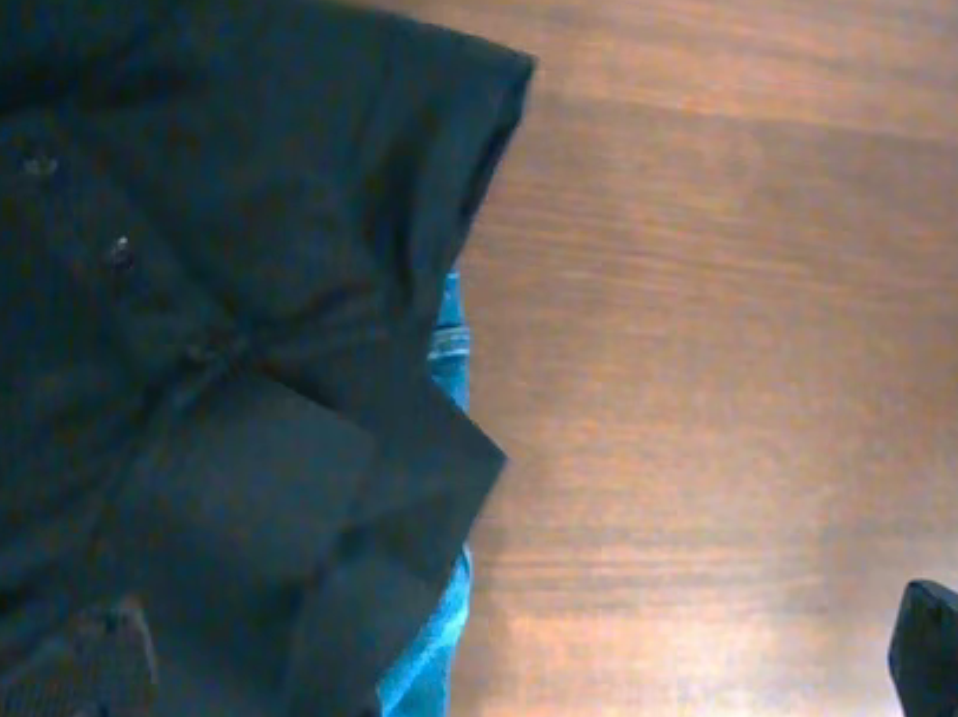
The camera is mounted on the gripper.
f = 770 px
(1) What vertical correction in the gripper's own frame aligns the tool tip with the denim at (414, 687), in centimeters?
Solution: Down 20.9 cm.
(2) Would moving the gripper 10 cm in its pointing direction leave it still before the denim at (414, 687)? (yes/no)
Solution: Yes.
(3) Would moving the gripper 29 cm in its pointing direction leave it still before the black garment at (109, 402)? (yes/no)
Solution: No.
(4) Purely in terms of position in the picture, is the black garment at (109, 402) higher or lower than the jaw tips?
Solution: Higher.
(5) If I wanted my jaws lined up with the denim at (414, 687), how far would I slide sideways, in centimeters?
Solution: Left 5.0 cm.
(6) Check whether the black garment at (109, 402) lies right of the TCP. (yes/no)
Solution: No.
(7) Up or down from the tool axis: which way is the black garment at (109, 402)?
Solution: Down.
